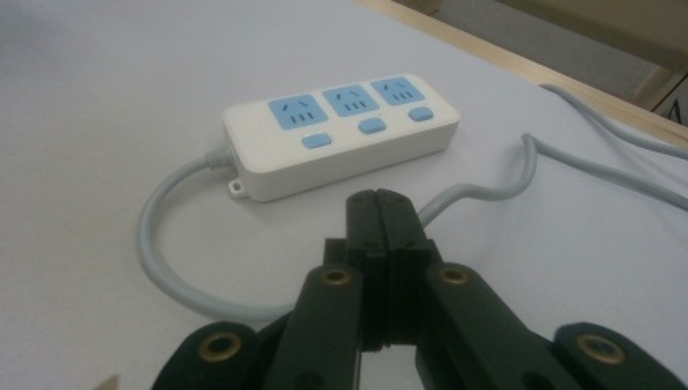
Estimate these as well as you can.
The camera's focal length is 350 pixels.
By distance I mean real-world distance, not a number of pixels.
> Work out how far point <640, 337> is from point <106, 247>.
Close to 311 mm.
> between point <557, 177> and point <343, 225> which is further from camera
Probably point <557, 177>.
> Give me the range from the camera to point <106, 247>.
Around 199 mm.
